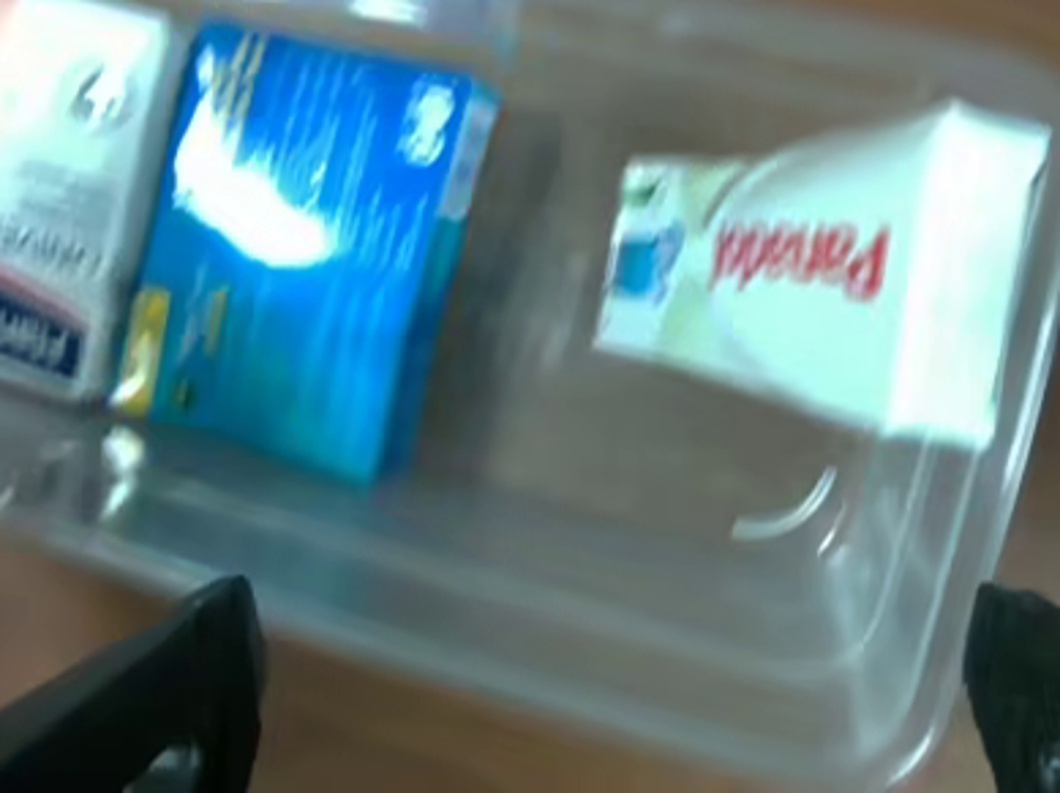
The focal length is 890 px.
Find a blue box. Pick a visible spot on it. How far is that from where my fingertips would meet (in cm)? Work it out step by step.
Where the fingertips would meet: at (635, 624), depth: about 9.5 cm
Blue box: at (328, 143), depth: about 23.1 cm
Forward = object depth - fingertip depth = 23.1 - 9.5 = 13.6 cm
Right of the fingertips: about -8.1 cm
Down from the fingertips: about -7.6 cm
Straight-line distance = sqrt(forward^2 + right^2 + down^2) = sqrt(13.6^2 + (-8.1)^2 + (-7.6)^2) = 17.6 cm
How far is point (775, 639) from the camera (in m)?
0.25
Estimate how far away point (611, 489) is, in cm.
25.8
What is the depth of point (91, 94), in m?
0.23
